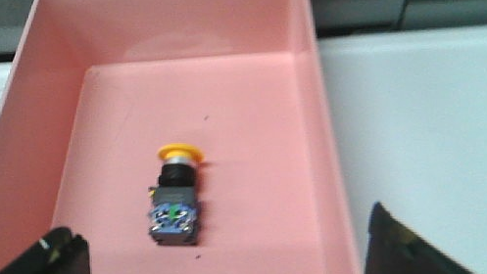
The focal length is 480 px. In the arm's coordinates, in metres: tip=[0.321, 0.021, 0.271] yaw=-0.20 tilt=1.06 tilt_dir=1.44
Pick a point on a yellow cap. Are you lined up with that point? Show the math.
Yellow cap: pixel (174, 150)
Where the gripper would land if it went straight down: below the picture
Gap right in the picture ≈ -0.064 m
Gap up in the picture ≈ 0.190 m
Picture right, in the arm's axes = (cos(yaw), sin(yaw)) = (cos(-0.20), sin(-0.20)) = (0.980, -0.199)
Picture up, in the arm's axes = (-sin(yaw), cos(yaw)) = (0.199, 0.980)
Move = gap right × picture right + gap up × picture up = -0.064 × (0.980, -0.199) + 0.190 × (0.199, 0.980) = (-0.025, 0.199) m
New position = tip + move = (0.321, 0.021) + (-0.025, 0.199) = (0.296, 0.220) m
Distance to move = √((-0.025)² + 0.199²) = 0.201 m
Lined up (within 0.02 m)? 0.201 ≥ 0.02, so no
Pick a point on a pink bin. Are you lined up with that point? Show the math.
Pink bin: pixel (133, 67)
Where the gripper would land if it went straight down: below the picture
Gap right in the picture ≈ -0.118 m
Gap up in the picture ≈ 0.320 m
Picture right, in the arm's axes = (cos(yaw), sin(yaw)) = (cos(-0.20), sin(-0.20)) = (0.980, -0.199)
Picture up, in the arm's axes = (-sin(yaw), cos(yaw)) = (0.199, 0.980)
Move = gap right × picture right + gap up × picture up = -0.118 × (0.980, -0.199) + 0.320 × (0.199, 0.980) = (-0.052, 0.337) m
New position = tip + move = (0.321, 0.021) + (-0.052, 0.337) = (0.269, 0.358) m
Distance to move = √((-0.052)² + 0.337²) = 0.341 m
Lined up (within 0.02 m)? 0.341 ≥ 0.02, so no
